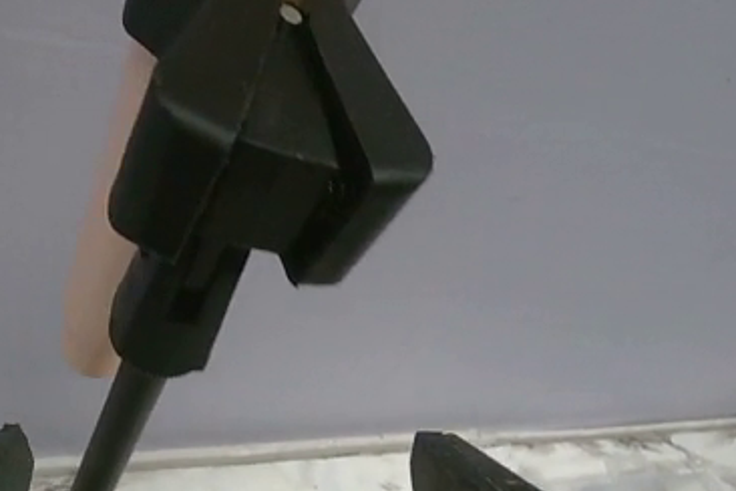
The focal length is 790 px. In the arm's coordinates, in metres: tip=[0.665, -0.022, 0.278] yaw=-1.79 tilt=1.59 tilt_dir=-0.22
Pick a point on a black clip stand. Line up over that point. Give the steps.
Black clip stand: at (278, 143)
Where the gripper would land: (225, 455)
Error right in the image: about -0.017 m (measured in the arm's xy plane; from this camera angle, the point appears right of the landing spot)
Error up in the image: about 0.002 m
Image right, in the arm's axes = (cos(yaw), sin(yaw)) = (cos(-1.79), sin(-1.79)) = (-0.217, -0.976)
Image up, in the arm's axes = (-sin(yaw), cos(yaw)) = (0.976, -0.217)
Move = error right * image right + error up * image up = -0.017 * (-0.217, -0.976) + 0.002 * (0.976, -0.217) = (0.006, 0.016) m
Target = tip + move = (0.665, -0.022) + (0.006, 0.016) = (0.671, -0.006) m
Distance to move = sqrt(0.006^2 + 0.016^2) = 0.017 m
Lined up before moving (within 0.02 m)? 0.017 < 0.02, so yes
